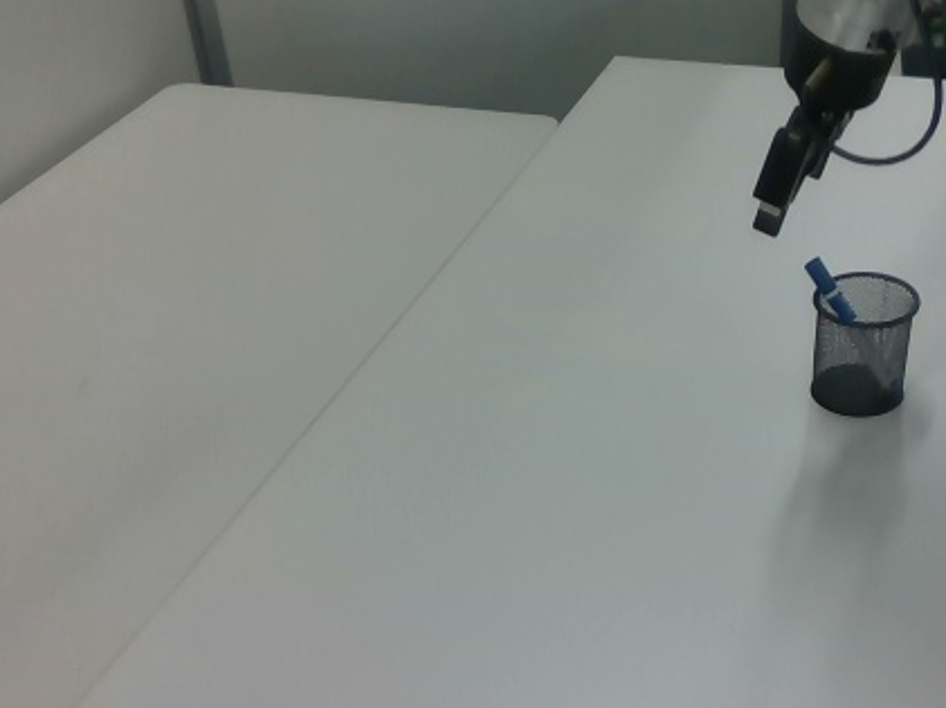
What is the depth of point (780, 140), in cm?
100.8
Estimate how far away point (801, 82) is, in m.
1.008
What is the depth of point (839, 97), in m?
1.001
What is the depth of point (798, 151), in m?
1.006
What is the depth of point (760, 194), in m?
1.041
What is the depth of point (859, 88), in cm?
99.5
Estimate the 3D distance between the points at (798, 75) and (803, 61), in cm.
1.2
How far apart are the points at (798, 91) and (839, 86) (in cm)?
3.2
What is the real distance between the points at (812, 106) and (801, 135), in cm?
2.3
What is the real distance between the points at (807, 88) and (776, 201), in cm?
8.5
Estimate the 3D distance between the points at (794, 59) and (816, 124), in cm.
5.0
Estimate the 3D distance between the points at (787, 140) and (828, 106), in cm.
3.9
